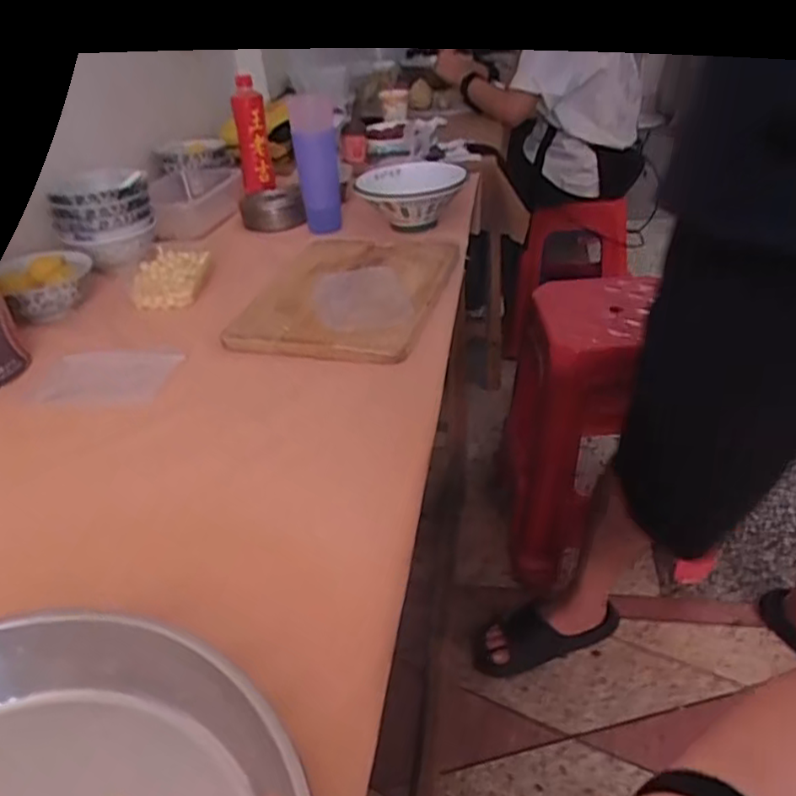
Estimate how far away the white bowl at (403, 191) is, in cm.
107.3
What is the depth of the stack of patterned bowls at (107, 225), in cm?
101.1
